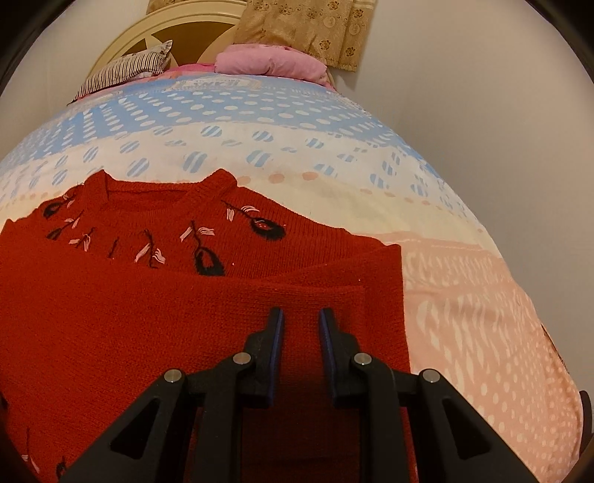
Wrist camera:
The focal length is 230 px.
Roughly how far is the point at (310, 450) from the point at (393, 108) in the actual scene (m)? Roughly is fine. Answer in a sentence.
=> Taking depth into account, the point at (310, 450) and the point at (393, 108) are 1.99 m apart.
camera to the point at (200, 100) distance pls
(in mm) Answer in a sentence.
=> The point at (200, 100) lies at roughly 384 mm from the camera.
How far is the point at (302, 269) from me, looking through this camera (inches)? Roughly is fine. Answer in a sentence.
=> From the viewpoint of this photo, the point at (302, 269) is 6 in away.
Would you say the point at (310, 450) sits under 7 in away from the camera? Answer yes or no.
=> yes
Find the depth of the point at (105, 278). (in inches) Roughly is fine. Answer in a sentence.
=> Looking through the camera, the point at (105, 278) is about 4 in away.
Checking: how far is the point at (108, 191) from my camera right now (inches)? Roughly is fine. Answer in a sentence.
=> The point at (108, 191) lies at roughly 6 in from the camera.
